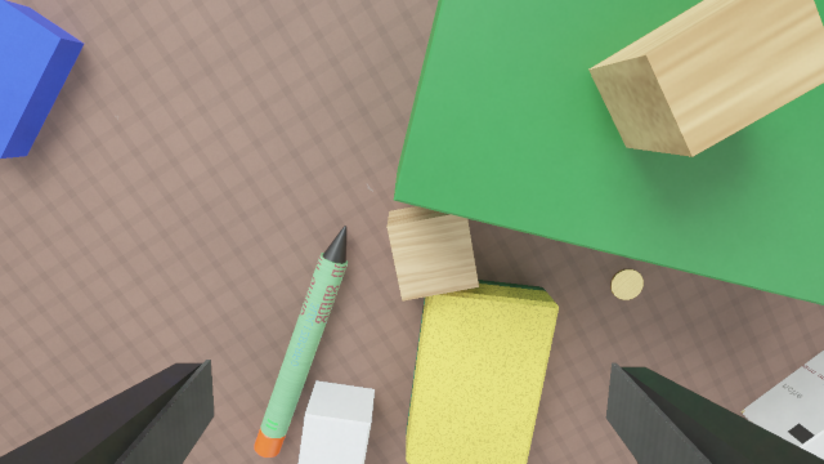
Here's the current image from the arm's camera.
**If I want the fingers aimed exactly at the box at x=573, y=166, how do I shift them without going forward?
A) left 5 centimetres and up 4 centimetres
B) right 5 centimetres and down 4 centimetres
C) right 5 centimetres and up 4 centimetres
D) left 5 centimetres and down 4 centimetres**
C

**Tell me how far into the scene the coin at x=626, y=284 sits, measured from the camera.
A) 27 centimetres
B) 47 centimetres**
A

**Estimate the sideways and vertical offset of the block at x=336, y=424 from the gripper's line of sight.
A) right 4 centimetres and down 10 centimetres
B) right 4 centimetres and up 10 centimetres
C) left 4 centimetres and up 10 centimetres
D) left 4 centimetres and down 10 centimetres**
D

**How should I move, left or right, to get my gripper in line with the block at x=430, y=251?
A) left
B) right**
B

**How far should you strafe to line up with the marker at x=303, y=346?
A) left 6 centimetres
B) right 6 centimetres**
A

**How far forward until the jaws are level with the block at x=30, y=74?
A) 43 centimetres
B) 22 centimetres
C) 15 centimetres
D) 30 centimetres**
C

**How far must I translate sideways so my jaws align with the block at x=712, y=72?
A) left 7 centimetres
B) right 7 centimetres**
B

